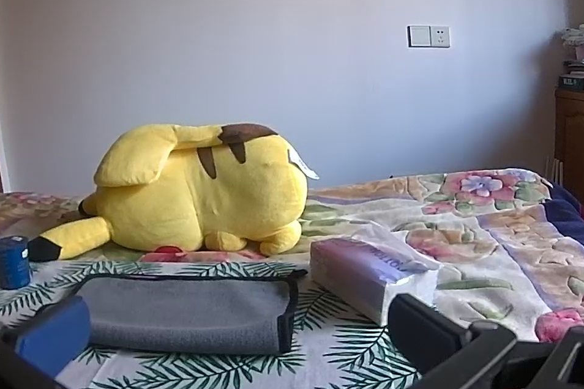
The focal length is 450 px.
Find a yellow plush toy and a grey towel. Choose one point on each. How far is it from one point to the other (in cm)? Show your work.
Yellow plush toy: pixel (213, 186), depth ≈ 76.3 cm
Grey towel: pixel (145, 314), depth ≈ 50.3 cm
Difference across the image ≈ 16.3 cm
Depth difference = 76.3 - 50.3 = 26.0 cm
Total distance = √(difference across the image² + depth difference²) = √(16.3² + 26.0²) = 30.7 cm
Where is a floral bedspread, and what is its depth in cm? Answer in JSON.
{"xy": [509, 270], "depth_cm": 58.7}
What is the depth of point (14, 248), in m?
0.590
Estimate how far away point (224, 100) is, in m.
1.741
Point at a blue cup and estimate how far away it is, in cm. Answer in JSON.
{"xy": [9, 253], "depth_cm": 58.2}
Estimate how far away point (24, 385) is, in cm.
6.6
